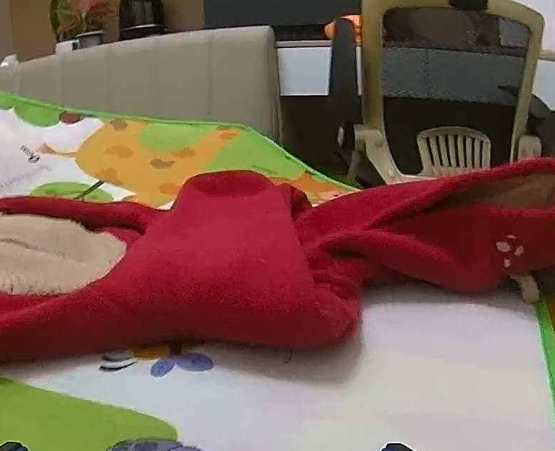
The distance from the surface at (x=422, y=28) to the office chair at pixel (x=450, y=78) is 6 inches.
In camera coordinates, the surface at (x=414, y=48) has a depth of 47 inches.
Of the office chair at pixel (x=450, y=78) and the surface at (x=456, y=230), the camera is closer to the surface at (x=456, y=230).
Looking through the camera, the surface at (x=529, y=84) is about 48 inches away.
